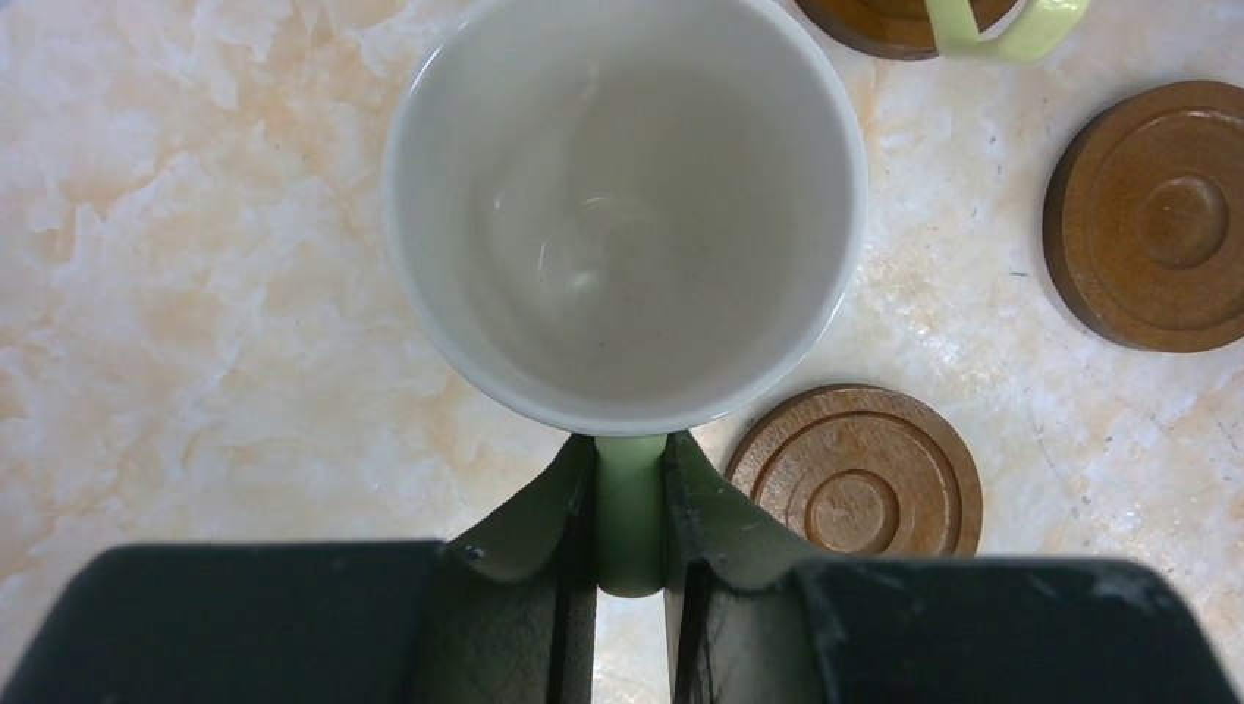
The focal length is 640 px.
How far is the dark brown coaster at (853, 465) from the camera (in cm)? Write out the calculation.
Physical size ≈ 10.3 cm
Opposite edges: (728, 467), (976, 470)
Apparent size = √((976 − 728)² + (470 − 467)²) = 248 px
Distance = focal length × physical size ÷ apparent size = 640 × 10.3 ÷ 248 = 26.6 cm
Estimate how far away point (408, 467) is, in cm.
25.0
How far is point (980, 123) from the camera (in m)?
0.26
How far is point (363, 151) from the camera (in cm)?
23.8
